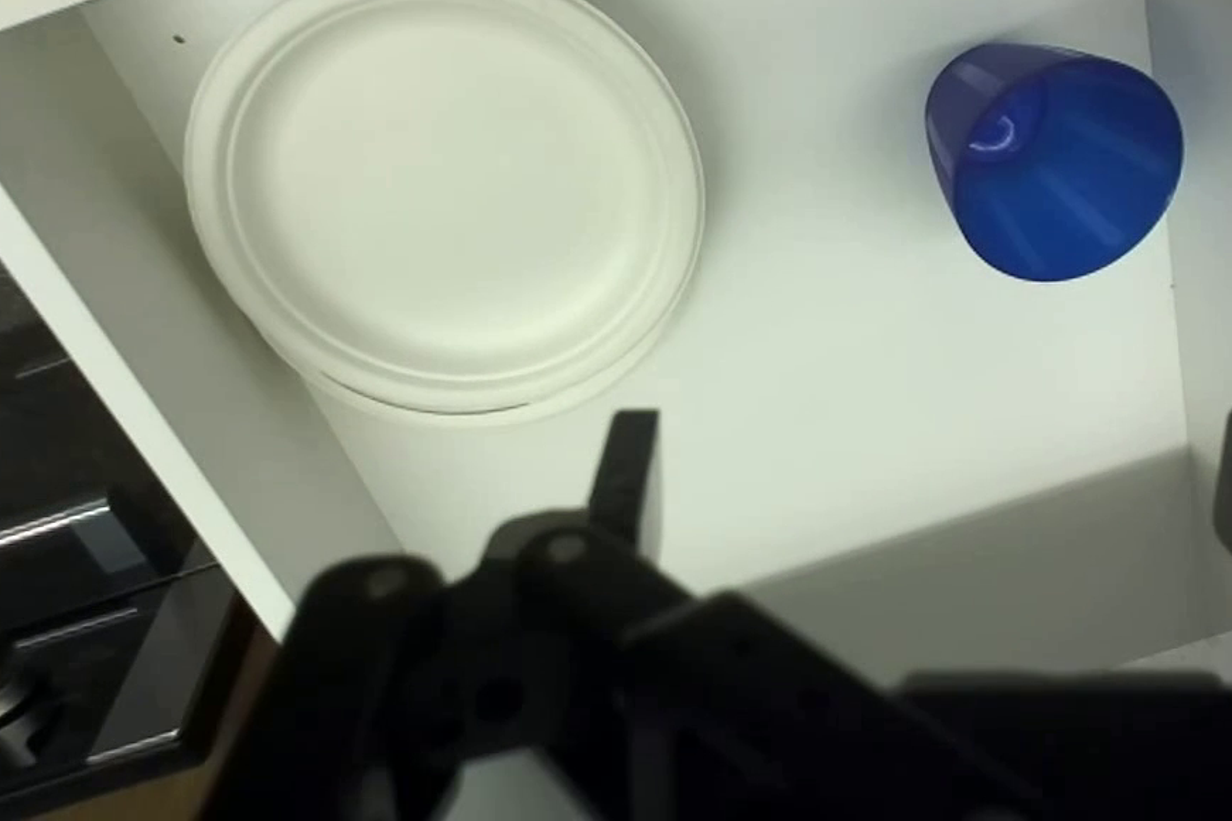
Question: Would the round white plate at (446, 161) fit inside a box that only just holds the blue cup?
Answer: No.

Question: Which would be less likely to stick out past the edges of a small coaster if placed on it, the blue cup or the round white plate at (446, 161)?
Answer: The blue cup.

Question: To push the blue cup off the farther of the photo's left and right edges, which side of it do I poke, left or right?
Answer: Right.

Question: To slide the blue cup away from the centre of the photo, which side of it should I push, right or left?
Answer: Left.

